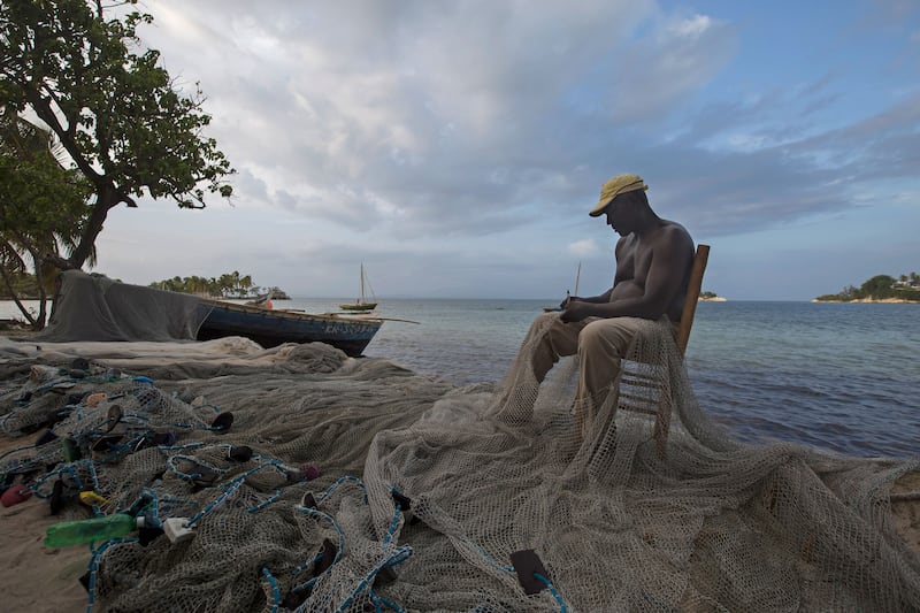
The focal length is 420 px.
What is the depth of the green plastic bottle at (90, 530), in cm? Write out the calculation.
Edge pixels: (44, 537), (138, 524)
Actual size ≈ 31.7 cm
Size in pixels = √((138 - 44)² + (537 - 524)²) = 95 px
Distance from the camera = focal length · actual size / size in pixels = 420 · 31.7 / 95 = 140.1 cm
